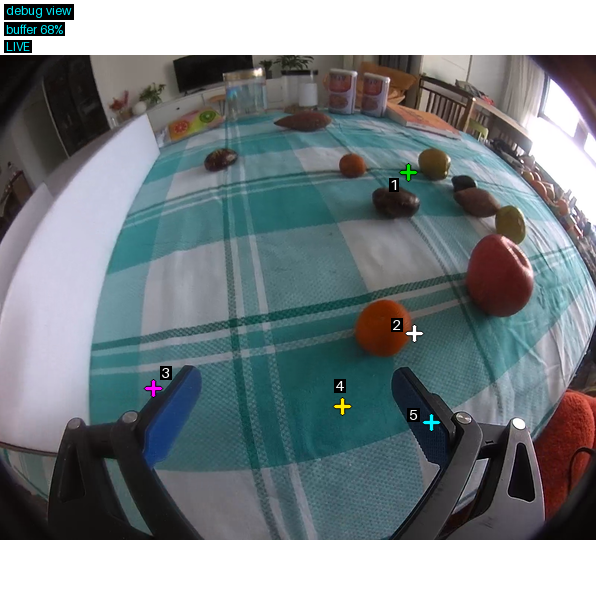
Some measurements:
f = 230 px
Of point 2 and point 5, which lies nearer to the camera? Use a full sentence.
Between point 2 and point 5, the one closer to the camera is point 5.
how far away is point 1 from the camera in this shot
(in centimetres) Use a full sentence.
The estimated depth of point 1 from the camera is 25.6 cm.
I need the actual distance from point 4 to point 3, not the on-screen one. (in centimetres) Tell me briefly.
Straight-line distance, point 4 to point 3: 12.7 cm.
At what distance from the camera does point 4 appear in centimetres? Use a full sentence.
Measured from the camera, point 4 is 12.6 cm away.
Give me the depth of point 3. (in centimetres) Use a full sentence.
From the lens, point 3 is about 12.9 cm away.
